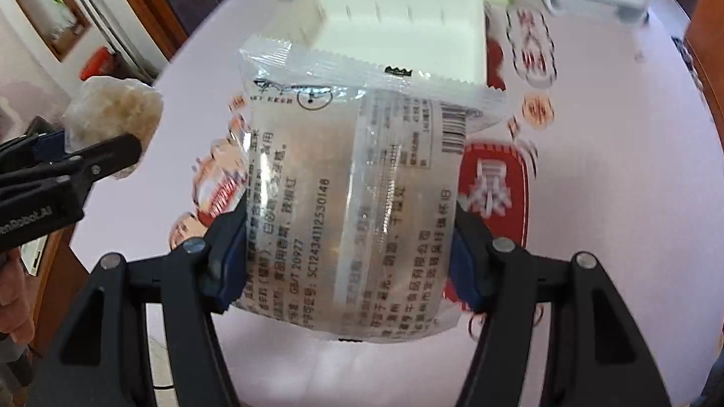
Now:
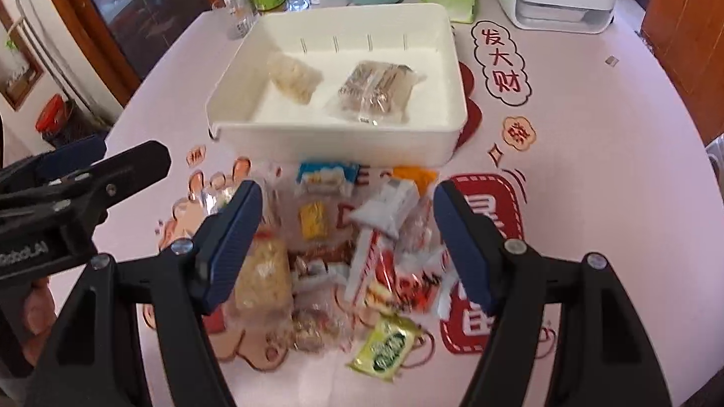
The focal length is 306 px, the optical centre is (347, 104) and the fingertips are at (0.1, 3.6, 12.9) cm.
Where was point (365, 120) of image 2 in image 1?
[398, 83]
